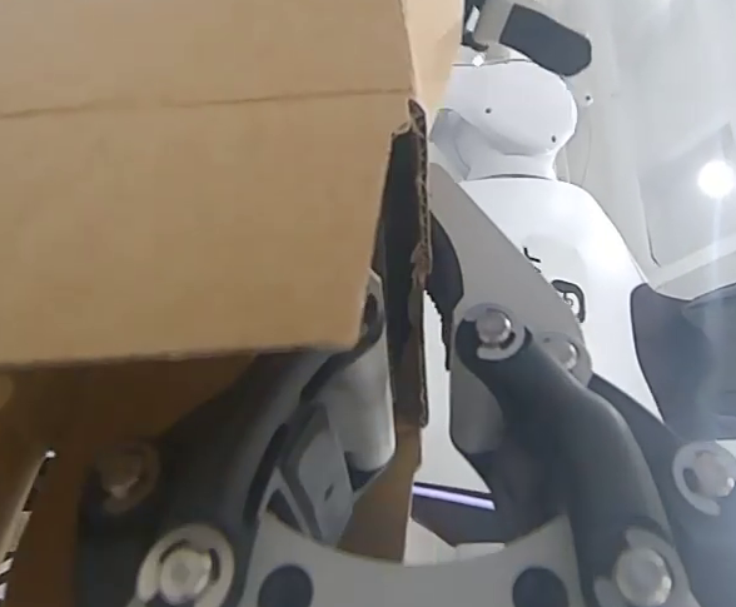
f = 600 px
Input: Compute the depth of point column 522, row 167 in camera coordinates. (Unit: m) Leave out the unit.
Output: 0.568
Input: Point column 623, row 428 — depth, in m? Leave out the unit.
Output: 0.080
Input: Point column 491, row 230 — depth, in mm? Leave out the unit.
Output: 109
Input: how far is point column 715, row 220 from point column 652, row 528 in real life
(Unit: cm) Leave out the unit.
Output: 505.7
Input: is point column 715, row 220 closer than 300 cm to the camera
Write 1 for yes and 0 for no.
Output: 0
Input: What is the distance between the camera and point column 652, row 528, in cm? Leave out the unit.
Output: 6.6
